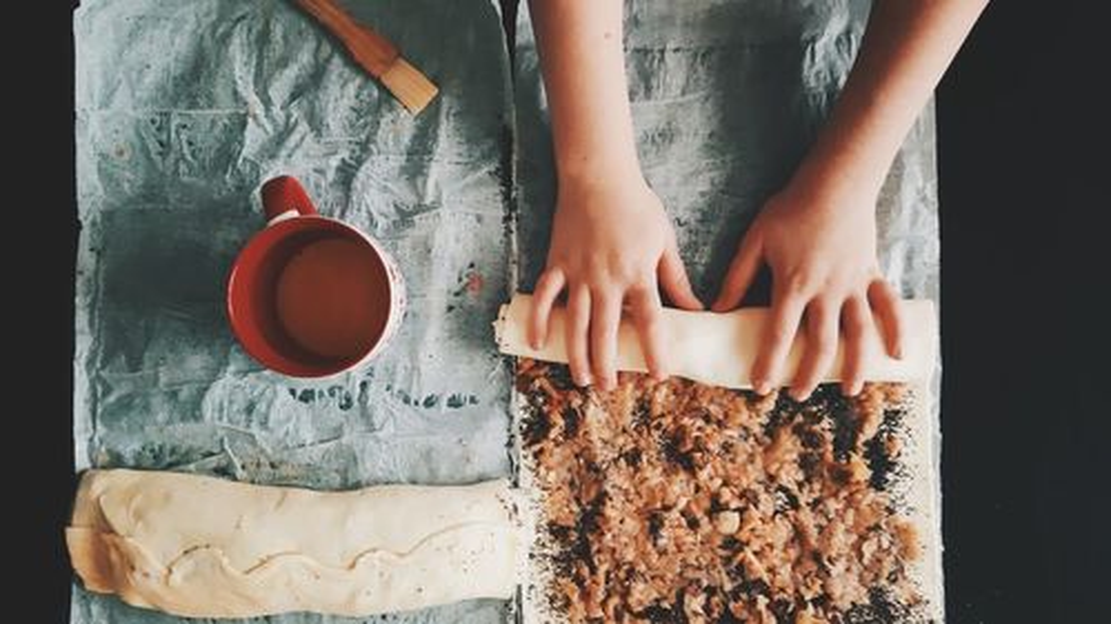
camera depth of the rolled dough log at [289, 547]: 42.5 inches
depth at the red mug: 42.6 inches
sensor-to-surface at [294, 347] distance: 42.7 inches
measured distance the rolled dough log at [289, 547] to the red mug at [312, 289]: 6.8 inches
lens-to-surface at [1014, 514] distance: 44.3 inches
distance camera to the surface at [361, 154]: 45.1 inches
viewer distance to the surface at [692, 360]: 43.0 inches
